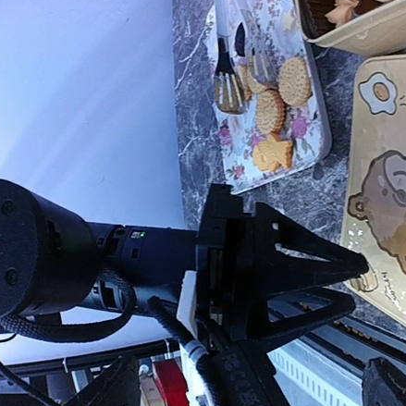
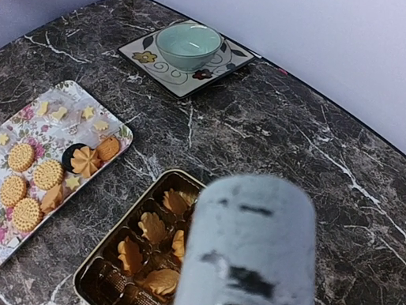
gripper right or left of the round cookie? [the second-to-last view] Left
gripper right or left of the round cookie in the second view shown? Right
